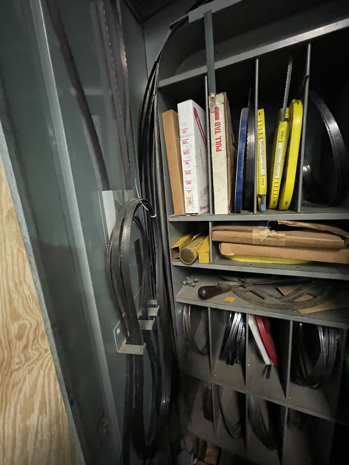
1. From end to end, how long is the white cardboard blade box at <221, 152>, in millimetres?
Approximately 353 millimetres.
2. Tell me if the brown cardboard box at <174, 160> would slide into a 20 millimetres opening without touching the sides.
No.
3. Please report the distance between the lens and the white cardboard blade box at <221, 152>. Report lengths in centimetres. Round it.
Approximately 62 centimetres.
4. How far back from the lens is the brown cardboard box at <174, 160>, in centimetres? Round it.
Approximately 67 centimetres.
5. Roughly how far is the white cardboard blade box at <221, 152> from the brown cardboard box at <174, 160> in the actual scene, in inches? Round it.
Approximately 6 inches.
